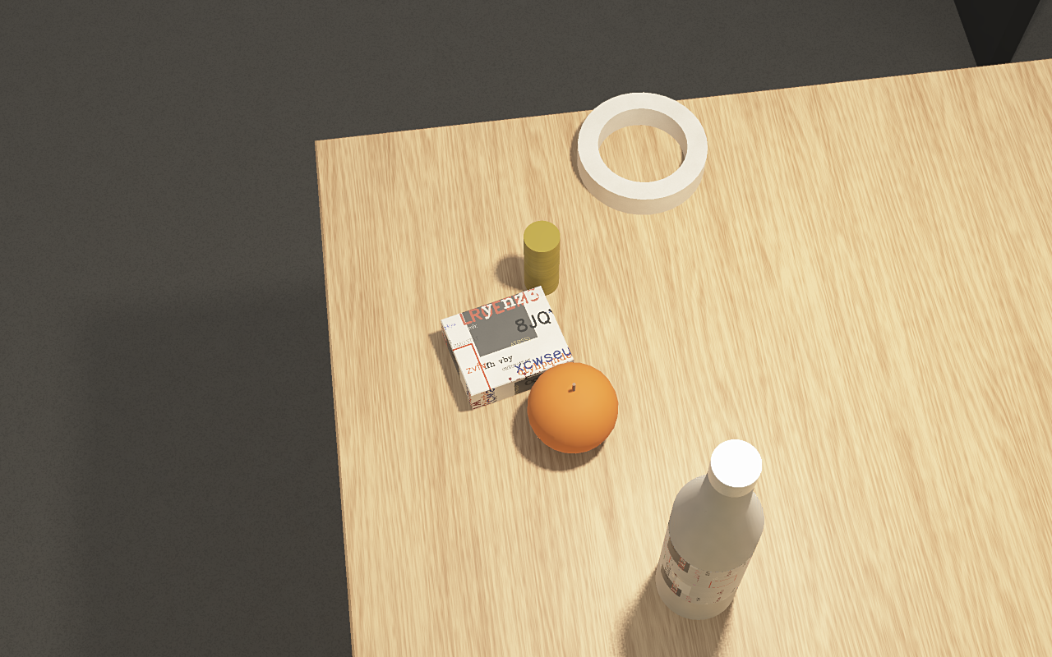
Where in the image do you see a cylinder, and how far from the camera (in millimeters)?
[542, 256], 1066 millimeters

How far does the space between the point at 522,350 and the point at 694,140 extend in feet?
0.816

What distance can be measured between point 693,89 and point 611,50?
6.11 inches

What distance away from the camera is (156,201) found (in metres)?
2.156

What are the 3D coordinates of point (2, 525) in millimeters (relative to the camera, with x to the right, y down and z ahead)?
(-729, 274, 1911)

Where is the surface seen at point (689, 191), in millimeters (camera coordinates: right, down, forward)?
(138, -115, 1157)

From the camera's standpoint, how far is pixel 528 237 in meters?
1.067

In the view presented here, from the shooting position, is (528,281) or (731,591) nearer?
(731,591)

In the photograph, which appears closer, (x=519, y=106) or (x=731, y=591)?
(x=731, y=591)

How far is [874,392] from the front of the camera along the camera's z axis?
42.56 inches

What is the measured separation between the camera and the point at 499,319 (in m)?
1.082

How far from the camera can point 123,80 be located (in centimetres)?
226.6

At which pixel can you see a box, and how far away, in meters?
[505,346], 1.071 meters

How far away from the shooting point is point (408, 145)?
1193 millimetres

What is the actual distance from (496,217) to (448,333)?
0.132 metres

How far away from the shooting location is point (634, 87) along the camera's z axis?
225.2cm

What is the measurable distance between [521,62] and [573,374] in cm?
134.5

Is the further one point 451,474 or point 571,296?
point 571,296

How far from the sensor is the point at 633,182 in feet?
3.756
